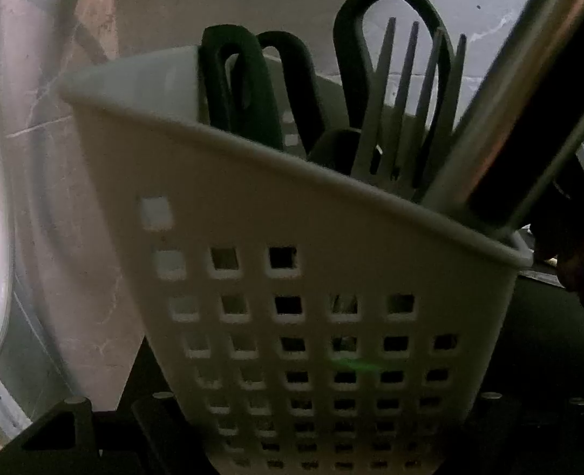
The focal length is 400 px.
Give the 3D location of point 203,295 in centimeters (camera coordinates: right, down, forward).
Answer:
(-1.5, 0.9, 6.6)

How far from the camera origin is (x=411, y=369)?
0.07 m

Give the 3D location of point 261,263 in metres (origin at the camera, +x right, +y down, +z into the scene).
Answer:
(-0.005, 0.004, 0.062)

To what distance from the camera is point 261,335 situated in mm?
68

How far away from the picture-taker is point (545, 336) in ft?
0.71

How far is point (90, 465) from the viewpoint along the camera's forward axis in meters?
0.06

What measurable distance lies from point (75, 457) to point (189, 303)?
40mm

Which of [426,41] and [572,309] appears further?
[426,41]

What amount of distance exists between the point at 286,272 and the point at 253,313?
0.01 metres

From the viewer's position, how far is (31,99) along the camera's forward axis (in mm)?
288

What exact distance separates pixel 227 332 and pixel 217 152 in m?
0.03

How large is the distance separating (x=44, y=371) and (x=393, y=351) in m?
0.51

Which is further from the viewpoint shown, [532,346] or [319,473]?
[532,346]

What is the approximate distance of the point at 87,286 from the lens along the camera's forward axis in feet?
1.25

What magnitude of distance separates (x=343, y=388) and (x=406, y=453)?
0.089 feet

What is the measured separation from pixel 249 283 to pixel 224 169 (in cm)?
1.9

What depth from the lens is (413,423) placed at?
0.07 metres

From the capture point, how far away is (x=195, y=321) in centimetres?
6.9

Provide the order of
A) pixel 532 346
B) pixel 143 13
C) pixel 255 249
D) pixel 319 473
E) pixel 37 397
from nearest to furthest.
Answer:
1. pixel 255 249
2. pixel 319 473
3. pixel 532 346
4. pixel 143 13
5. pixel 37 397

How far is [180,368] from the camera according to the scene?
0.07m

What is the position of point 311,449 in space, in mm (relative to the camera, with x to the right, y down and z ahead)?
(4, 48, 83)

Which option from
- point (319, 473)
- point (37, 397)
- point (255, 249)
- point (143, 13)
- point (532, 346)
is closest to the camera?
point (255, 249)

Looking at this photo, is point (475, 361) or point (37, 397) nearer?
point (475, 361)
